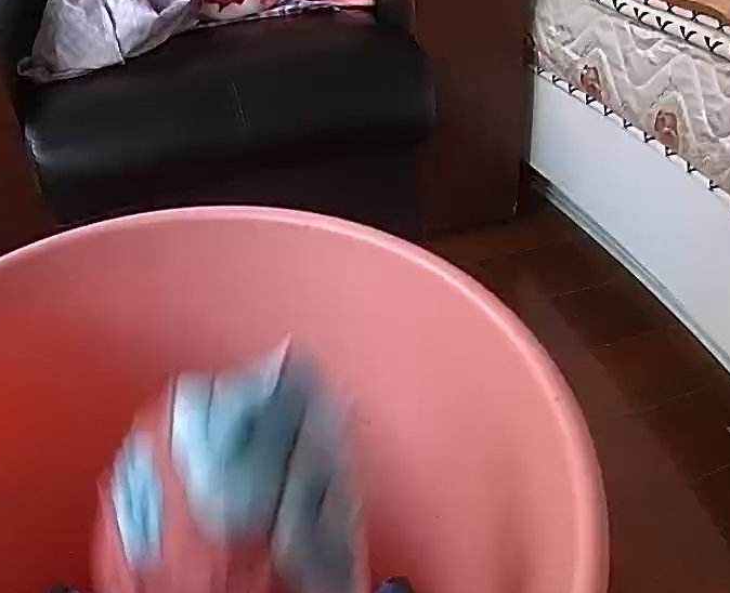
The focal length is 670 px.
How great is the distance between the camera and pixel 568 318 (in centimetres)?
93.3

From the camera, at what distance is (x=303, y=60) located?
90.1 centimetres

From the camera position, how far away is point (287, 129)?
2.931 ft

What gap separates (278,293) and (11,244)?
2.528 feet

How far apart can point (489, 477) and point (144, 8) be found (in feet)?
2.889

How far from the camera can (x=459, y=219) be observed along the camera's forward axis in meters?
1.108

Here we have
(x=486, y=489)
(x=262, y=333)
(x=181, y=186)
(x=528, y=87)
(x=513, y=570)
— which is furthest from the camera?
(x=528, y=87)

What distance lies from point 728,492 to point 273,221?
0.713 meters

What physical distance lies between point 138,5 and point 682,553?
96.7cm

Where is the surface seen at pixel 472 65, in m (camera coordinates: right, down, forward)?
(0.173, -0.353, 0.968)

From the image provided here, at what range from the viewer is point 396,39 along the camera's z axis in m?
0.940

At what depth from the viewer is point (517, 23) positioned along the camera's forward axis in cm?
95.1

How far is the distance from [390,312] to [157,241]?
0.273 feet

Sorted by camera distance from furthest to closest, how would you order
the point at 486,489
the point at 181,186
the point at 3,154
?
the point at 181,186 → the point at 3,154 → the point at 486,489

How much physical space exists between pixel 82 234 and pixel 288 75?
28.71 inches

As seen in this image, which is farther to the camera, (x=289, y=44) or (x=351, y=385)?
(x=289, y=44)

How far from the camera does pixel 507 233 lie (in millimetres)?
1108

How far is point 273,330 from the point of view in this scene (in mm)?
232

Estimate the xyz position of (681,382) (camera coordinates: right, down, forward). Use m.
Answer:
(0.434, 0.095, 0.828)

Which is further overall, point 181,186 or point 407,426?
point 181,186

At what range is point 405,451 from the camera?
8.41 inches

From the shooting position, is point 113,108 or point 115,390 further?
point 113,108

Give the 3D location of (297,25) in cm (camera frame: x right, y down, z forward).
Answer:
(-8.5, -41.5, 95.4)
